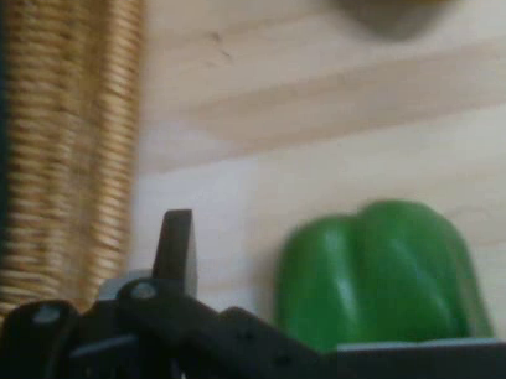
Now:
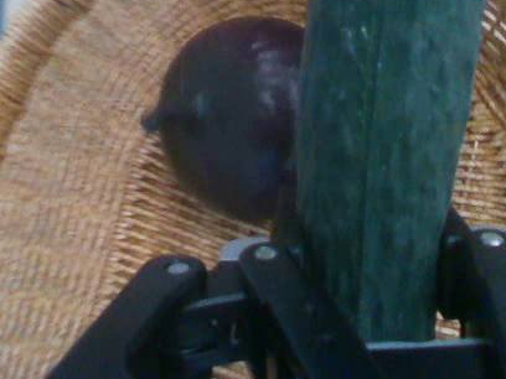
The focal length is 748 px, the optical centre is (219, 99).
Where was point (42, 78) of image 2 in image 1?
out of view
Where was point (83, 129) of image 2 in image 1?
out of view
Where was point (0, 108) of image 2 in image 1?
out of view
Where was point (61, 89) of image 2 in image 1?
out of view
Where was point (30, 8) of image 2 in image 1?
out of view
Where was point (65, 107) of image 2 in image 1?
out of view
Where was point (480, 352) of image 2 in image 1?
on the gripper
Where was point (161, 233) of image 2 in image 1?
out of view
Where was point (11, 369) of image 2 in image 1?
out of view
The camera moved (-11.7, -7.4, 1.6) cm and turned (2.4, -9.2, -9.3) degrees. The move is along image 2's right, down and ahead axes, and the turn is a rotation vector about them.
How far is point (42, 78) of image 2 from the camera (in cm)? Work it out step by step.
Match in image 1: out of view, so can't triangulate
Depth ≈ 31.4 cm
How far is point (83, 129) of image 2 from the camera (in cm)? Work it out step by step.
Match in image 1: out of view, so can't triangulate
Depth ≈ 32.5 cm
